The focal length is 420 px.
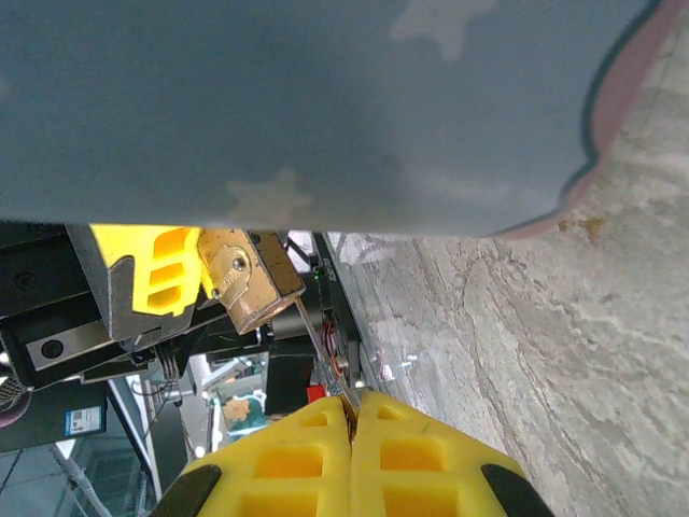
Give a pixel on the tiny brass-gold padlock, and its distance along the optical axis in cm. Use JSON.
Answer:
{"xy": [250, 284], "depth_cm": 9.7}

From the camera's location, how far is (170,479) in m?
0.96

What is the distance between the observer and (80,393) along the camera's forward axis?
2.824 ft

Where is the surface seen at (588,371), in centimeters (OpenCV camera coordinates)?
(4.3, 2.0, 7.5)

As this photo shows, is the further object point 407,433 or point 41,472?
point 41,472

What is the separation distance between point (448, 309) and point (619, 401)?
0.225 feet

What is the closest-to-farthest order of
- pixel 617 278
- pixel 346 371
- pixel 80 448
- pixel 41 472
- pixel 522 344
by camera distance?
pixel 617 278 < pixel 522 344 < pixel 346 371 < pixel 41 472 < pixel 80 448

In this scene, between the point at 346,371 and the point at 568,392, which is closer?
the point at 568,392

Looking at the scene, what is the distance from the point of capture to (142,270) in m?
0.10

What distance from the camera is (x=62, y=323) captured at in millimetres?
139

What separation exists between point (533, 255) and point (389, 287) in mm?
124

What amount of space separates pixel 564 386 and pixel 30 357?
0.488 ft

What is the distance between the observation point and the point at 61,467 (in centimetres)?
320.8

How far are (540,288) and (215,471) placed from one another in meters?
0.07

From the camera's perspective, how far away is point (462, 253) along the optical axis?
119 millimetres

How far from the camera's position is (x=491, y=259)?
0.10 m

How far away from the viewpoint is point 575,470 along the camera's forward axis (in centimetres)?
8.3

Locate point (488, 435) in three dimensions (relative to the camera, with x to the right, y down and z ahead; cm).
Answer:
(4.1, 5.1, 12.0)
